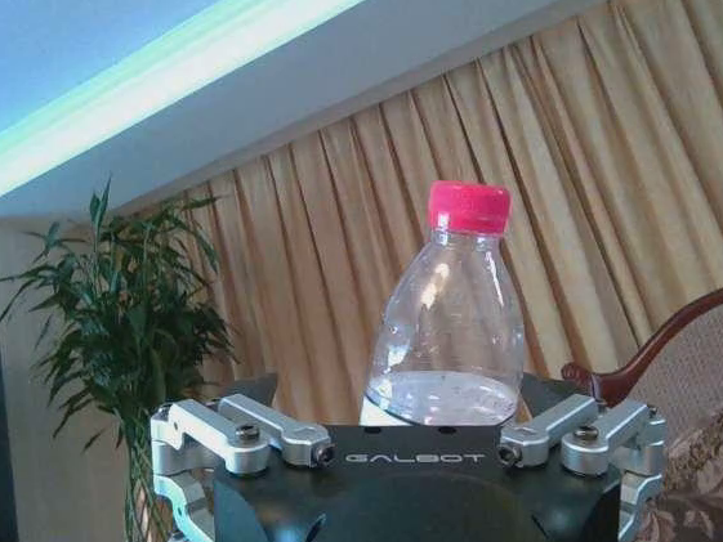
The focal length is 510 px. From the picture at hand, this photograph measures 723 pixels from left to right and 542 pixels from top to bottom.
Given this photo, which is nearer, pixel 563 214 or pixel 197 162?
pixel 563 214

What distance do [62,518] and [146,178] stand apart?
1.656 m

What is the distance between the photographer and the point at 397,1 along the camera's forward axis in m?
1.679

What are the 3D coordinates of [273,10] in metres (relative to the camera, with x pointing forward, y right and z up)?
(1.756, -0.306, 0.913)

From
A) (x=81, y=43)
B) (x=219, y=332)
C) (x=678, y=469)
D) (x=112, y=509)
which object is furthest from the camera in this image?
(x=112, y=509)

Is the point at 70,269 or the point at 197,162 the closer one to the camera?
the point at 70,269

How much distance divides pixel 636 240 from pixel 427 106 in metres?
1.092

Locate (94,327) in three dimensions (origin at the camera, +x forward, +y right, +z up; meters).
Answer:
(1.925, -1.009, -0.215)

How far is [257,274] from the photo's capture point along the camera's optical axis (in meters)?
2.640

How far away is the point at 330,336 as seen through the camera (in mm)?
2450

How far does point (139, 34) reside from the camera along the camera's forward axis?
186.1cm

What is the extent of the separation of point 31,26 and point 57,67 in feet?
0.755

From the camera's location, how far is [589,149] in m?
2.063

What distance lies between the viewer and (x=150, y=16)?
5.866ft

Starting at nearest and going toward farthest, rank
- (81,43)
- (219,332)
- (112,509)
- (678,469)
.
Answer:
(678,469)
(81,43)
(219,332)
(112,509)

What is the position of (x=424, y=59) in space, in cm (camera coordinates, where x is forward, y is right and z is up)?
(208.2, 26.3, 88.1)

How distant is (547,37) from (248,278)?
6.019 ft

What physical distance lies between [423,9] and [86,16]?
1153mm

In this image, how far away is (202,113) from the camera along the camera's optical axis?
6.758 ft

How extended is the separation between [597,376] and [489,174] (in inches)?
40.53

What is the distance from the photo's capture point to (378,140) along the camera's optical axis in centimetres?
244.3

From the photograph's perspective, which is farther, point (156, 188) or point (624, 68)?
point (156, 188)

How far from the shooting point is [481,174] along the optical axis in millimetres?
2159
